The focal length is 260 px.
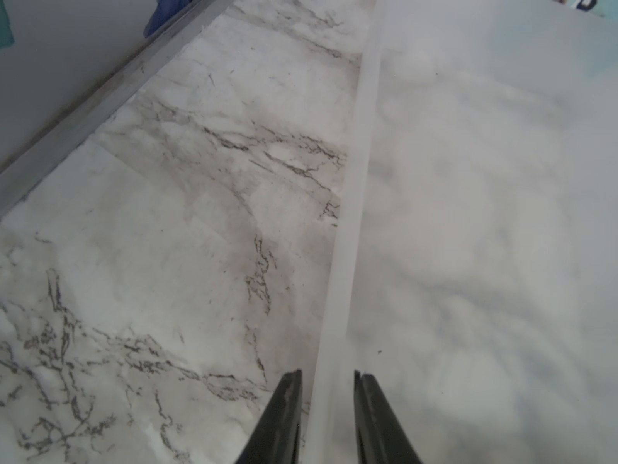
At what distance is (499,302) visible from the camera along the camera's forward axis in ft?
0.503

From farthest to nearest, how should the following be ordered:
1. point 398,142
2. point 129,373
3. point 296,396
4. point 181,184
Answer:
point 398,142 > point 181,184 > point 129,373 > point 296,396

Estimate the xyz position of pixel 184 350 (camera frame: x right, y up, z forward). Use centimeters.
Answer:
(-6.2, -5.6, 13.5)

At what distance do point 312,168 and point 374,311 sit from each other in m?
0.090

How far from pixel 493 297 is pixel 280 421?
0.489 feet

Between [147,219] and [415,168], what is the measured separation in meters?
0.167

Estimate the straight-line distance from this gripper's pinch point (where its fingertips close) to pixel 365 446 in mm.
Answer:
32

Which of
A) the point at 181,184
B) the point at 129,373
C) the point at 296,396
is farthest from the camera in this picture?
the point at 181,184

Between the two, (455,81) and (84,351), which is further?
(455,81)

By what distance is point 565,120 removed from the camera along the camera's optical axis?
0.648 ft

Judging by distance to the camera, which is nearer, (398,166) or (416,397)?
(416,397)

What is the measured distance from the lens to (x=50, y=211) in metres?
0.148

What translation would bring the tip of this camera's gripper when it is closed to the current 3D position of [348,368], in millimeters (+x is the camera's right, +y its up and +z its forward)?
(16, -17, 44)

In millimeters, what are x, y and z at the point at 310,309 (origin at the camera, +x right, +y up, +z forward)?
(1, -41, 145)

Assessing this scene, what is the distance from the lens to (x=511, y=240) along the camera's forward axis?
0.541 feet

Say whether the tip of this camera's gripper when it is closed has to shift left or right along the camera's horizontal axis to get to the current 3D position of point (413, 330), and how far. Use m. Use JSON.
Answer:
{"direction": "right", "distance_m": 0.054}

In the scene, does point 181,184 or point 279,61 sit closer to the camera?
point 181,184

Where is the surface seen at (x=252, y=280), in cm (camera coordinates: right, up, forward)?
(-3.0, -2.6, 14.6)

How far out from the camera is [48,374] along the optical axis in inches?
5.05

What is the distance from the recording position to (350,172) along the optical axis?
0.553ft

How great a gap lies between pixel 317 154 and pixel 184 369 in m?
0.135

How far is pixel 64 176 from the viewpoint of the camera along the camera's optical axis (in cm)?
15.3

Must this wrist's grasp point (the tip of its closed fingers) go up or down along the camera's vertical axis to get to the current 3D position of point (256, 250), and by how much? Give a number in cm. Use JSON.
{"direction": "up", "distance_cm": 4.2}

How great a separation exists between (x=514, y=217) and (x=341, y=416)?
6.41 inches

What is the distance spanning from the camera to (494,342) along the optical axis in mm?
147

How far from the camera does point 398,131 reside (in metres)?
0.180

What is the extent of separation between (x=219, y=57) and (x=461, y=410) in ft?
0.830
